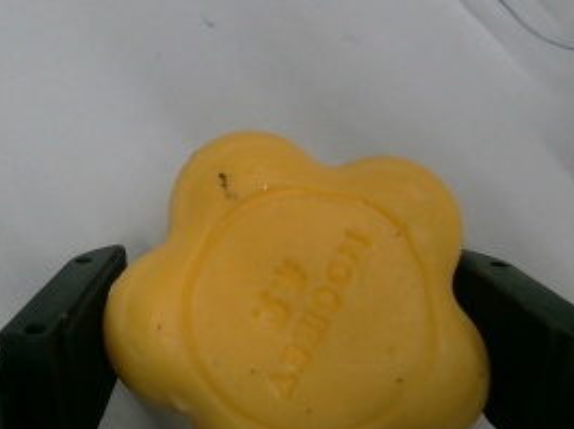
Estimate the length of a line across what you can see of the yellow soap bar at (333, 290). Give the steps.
Physical size ≈ 5.4 cm
Edge pixels: (134, 392), (460, 226)
Size in pixels = √((460 − 134)² + (392 − 226)²) = 366 px
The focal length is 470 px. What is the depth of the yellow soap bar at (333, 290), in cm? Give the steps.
Depth = focal length × physical size / size in pixels = 470 × 5.4 / 366 = 6.9 cm
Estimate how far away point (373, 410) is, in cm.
6.3
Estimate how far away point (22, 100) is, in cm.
11.2
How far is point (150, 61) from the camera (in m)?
0.114
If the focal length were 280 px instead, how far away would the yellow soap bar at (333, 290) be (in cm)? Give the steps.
Depth = focal length × physical size / size in pixels = 280 × 5.4 / 366 = 4.1 cm
